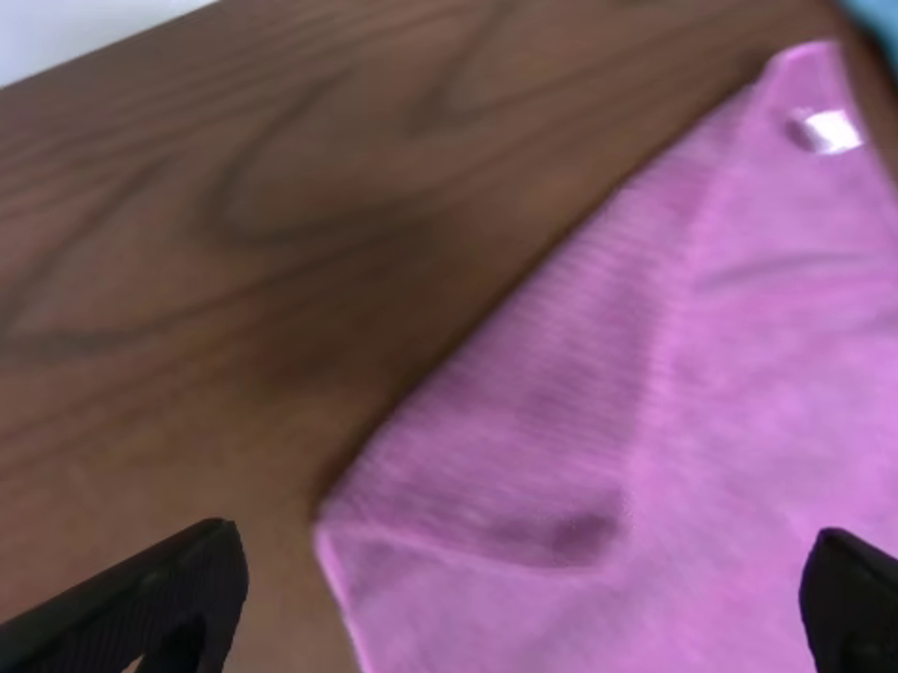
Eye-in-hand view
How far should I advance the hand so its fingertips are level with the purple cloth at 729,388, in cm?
Approximately 15.6 centimeters.
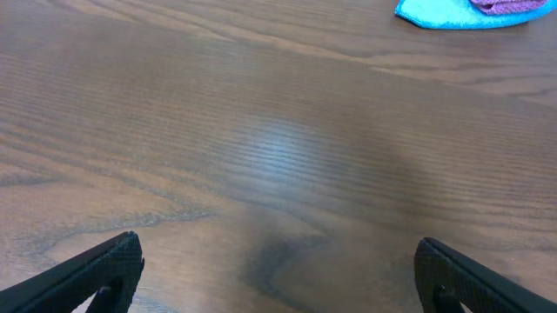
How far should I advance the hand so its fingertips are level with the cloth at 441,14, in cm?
Approximately 29.4 centimeters.
